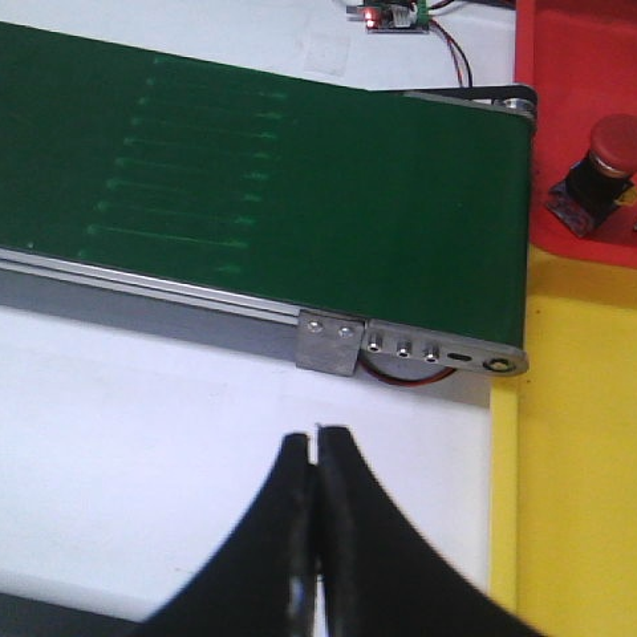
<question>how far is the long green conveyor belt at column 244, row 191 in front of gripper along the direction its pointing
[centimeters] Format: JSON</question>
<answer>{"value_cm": 24.9}</answer>
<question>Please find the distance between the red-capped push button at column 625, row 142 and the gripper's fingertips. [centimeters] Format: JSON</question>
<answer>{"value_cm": 32.4}</answer>
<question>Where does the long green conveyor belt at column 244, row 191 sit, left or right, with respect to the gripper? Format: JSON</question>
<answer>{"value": "left"}</answer>
